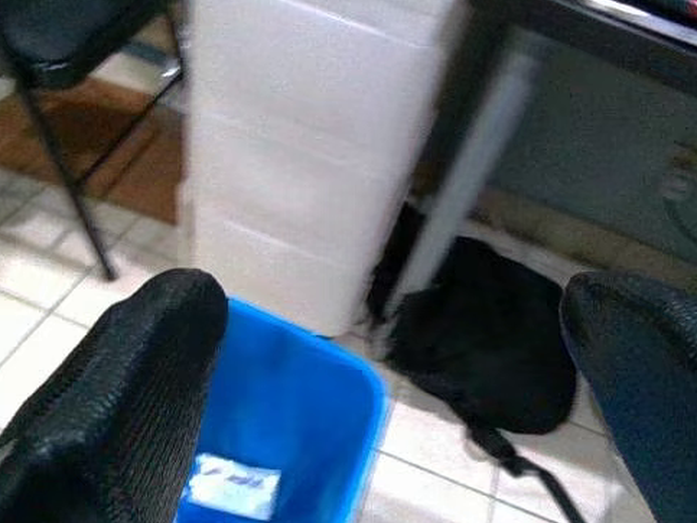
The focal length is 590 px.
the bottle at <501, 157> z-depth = Not found
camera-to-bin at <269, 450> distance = 80 cm
